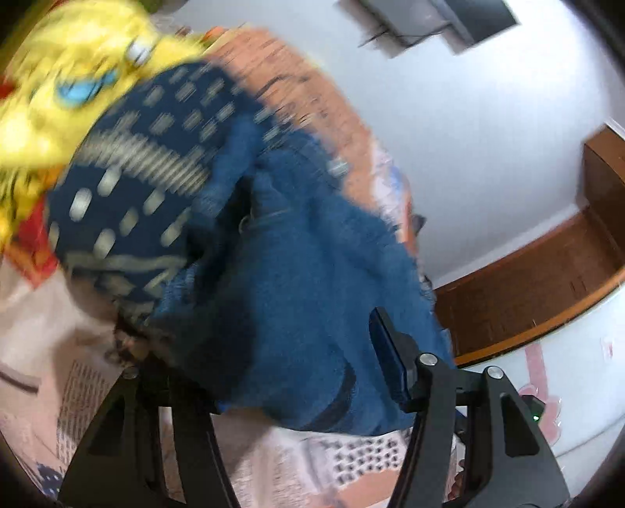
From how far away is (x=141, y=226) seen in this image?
0.09 metres

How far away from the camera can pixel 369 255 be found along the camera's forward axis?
23.4 centimetres

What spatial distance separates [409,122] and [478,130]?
45.8 cm

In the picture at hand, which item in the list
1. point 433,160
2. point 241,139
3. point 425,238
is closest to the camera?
point 241,139

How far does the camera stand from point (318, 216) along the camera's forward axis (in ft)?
0.60

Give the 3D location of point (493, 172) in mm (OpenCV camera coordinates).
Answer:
(1244, -542, 1215)

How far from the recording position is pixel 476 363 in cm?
99.1

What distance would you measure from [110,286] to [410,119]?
1413 mm

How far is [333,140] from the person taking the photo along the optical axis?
456mm

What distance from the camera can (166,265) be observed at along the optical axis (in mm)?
106

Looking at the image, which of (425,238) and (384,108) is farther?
(425,238)

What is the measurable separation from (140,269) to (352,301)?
16.3 cm

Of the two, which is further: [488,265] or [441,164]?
[488,265]

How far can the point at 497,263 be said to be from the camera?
171.8 centimetres

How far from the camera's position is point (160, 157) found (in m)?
0.10

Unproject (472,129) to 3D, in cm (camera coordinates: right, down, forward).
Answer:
(95.0, -72.6, 103.8)

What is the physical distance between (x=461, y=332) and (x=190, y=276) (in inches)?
85.32

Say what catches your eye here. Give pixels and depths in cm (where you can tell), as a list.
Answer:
- yellow printed garment (66, 86)
- denim (297, 273)
- dark blue patterned cloth (133, 187): 8.5 cm
